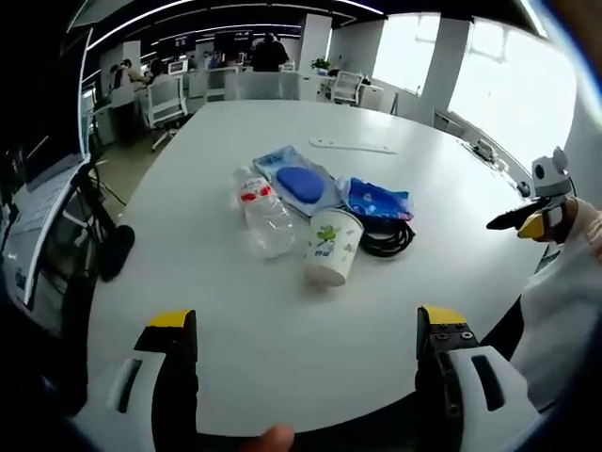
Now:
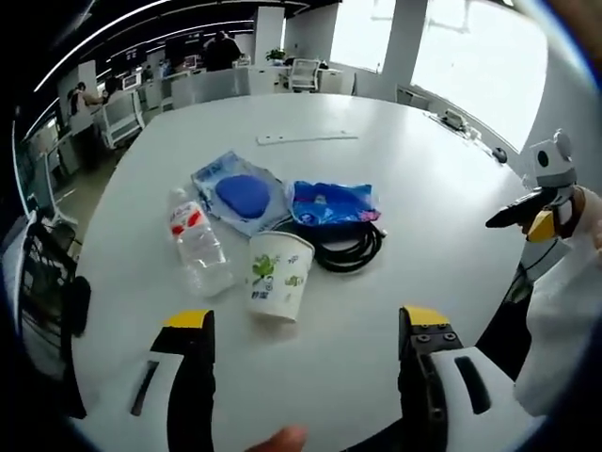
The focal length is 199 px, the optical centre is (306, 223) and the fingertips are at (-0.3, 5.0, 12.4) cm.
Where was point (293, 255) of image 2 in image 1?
[350, 229]
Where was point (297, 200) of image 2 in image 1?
[351, 193]
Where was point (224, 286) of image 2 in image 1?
[281, 252]
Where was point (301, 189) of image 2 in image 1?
[355, 185]
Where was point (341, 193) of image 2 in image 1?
[384, 195]
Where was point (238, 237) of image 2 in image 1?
[297, 216]
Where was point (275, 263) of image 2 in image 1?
[337, 231]
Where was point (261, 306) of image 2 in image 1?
[323, 261]
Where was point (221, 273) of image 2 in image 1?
[285, 238]
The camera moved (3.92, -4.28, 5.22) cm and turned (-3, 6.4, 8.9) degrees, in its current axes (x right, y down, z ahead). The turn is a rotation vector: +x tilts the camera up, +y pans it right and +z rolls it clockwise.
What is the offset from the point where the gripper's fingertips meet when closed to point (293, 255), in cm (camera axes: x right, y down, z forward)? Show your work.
Match in image 1: (350, 229)
Lens distortion: small
Without the rotation = (350, 229) rotated by (3, -6.4, -8.9) degrees = (327, 214)
Disparity in y = 214 - 255 = -41 px
Pixels from centre = 214 - 223 = -9 px
Depth = (focal length * move down - pixels from centre * move ahead) / disparity = (199 * (-4.28) - (-9) * 5.22) / (-41) = (-851.72 - (-46.98)) / (-41) = -804.74 / (-41) = 19.6 cm
Right of the camera = (x - centre x) * depth / focal length = (293 - 306) * 19.6 / 199 = -1.3 cm
Down from the camera = (y - centre y) * depth / focal length = (255 - 223) * 19.6 / 199 = 3.2 cm
Offset = (right, down, depth) - fingertips = (-1.3, 3.2, 19.6) - (-0.3, 5.0, 12.4) = (-1.0, -1.8, 7.2) cm
If I closed now, would that point be between the fingertips? no
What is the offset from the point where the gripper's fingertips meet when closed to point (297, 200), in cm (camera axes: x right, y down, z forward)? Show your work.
Match in image 1: (351, 193)
Lens distortion: small
Without the rotation = (351, 193) rotated by (3, -6.4, -8.9) degrees = (323, 178)
Disparity in x = 323 - 297 = 26 px
Pixels from centre = 323 - 306 = 17 px
Depth = (focal length * move right - pixels from centre * move ahead) / disparity = (199 * 3.92 - 17 * 5.22) / 26 = (780.08 - 88.74) / 26 = 691.34 / 26 = 26.6 cm
Right of the camera = (x - centre x) * depth / focal length = (297 - 306) * 26.6 / 199 = -1.2 cm
Down from the camera = (y - centre y) * depth / focal length = (200 - 223) * 26.6 / 199 = -3.1 cm
Offset = (right, down, depth) - fingertips = (-1.2, -3.1, 26.6) - (-0.3, 5.0, 12.4) = (-0.9, -8.1, 14.2) cm
If I closed now, would that point be between the fingertips? no
